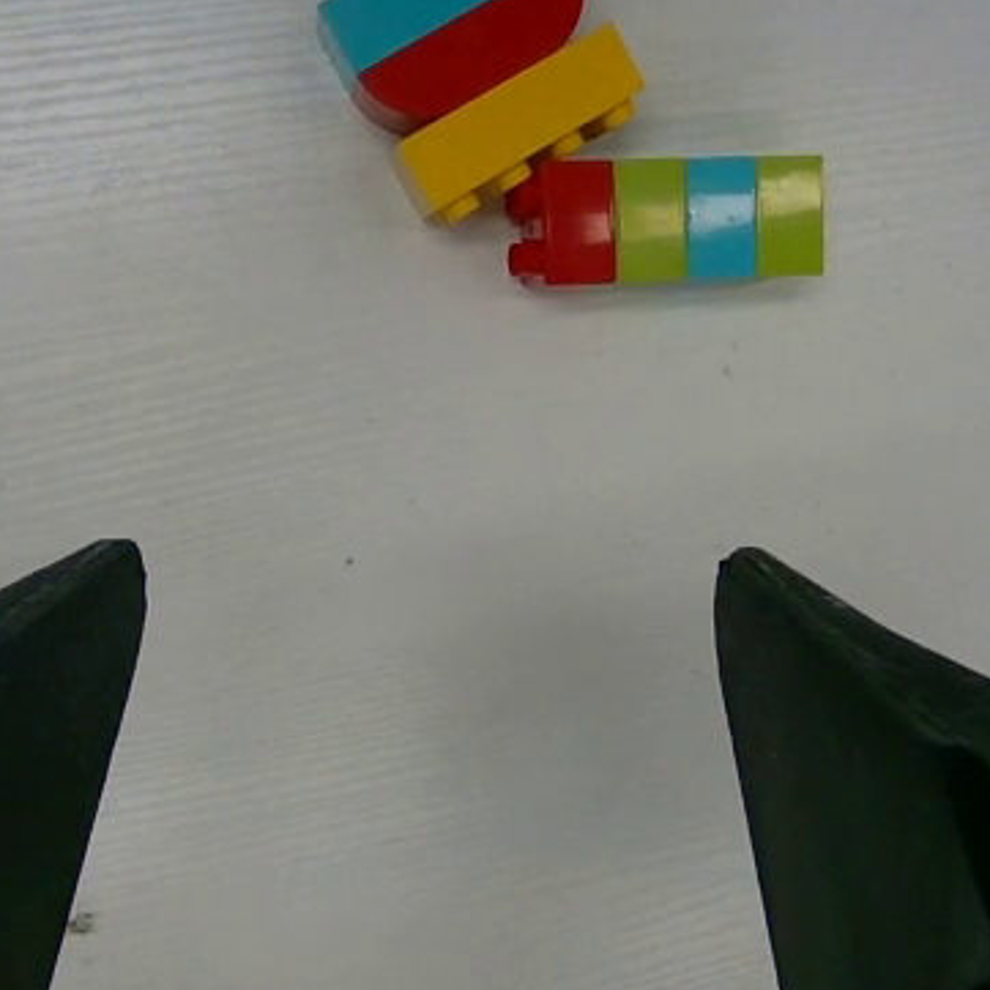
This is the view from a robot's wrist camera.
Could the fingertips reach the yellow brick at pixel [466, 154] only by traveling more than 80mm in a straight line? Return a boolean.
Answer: True
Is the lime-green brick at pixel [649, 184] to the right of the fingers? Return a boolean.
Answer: True
